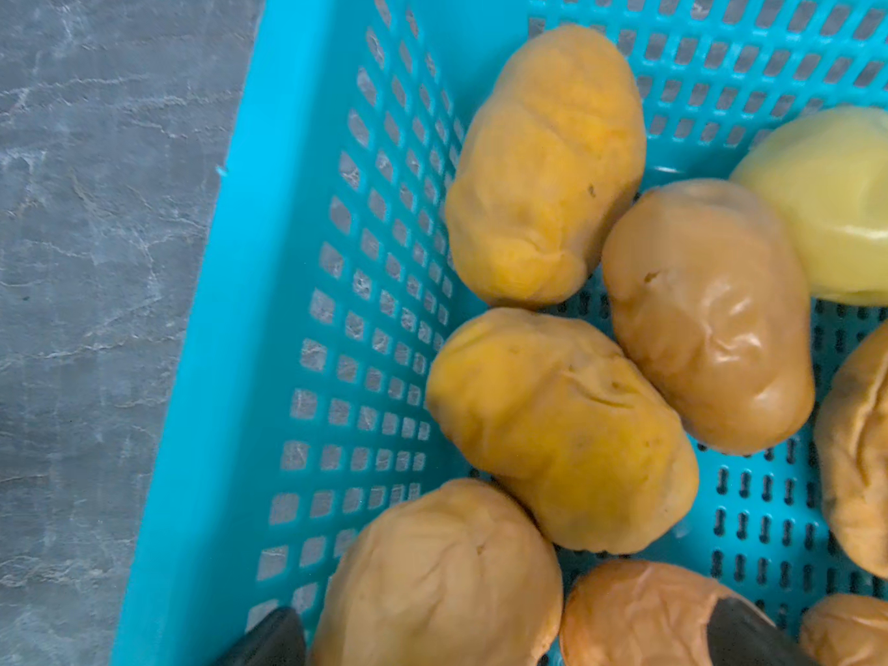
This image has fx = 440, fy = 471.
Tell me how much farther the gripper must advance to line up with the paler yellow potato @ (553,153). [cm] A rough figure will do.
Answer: 9 centimeters
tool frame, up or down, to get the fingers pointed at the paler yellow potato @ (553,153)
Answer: up
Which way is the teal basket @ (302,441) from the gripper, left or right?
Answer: left
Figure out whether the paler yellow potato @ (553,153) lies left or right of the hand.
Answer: right
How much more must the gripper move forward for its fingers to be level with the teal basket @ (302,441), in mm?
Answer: 24 millimeters
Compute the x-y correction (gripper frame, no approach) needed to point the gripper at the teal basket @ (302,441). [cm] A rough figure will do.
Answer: 5 centimeters left, then 3 centimeters up
